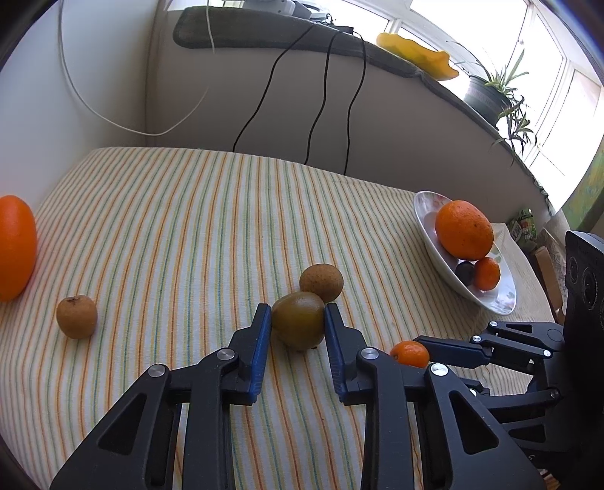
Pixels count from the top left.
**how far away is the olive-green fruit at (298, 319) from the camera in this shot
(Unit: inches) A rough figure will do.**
About 4in.

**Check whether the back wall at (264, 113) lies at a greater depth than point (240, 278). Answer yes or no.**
Yes.

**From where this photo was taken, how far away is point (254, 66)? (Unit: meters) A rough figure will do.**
About 0.27m.

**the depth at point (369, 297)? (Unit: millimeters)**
About 162mm.

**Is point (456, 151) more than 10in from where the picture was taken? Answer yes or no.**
Yes.

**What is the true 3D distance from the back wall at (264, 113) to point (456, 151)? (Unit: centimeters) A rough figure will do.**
About 44cm.

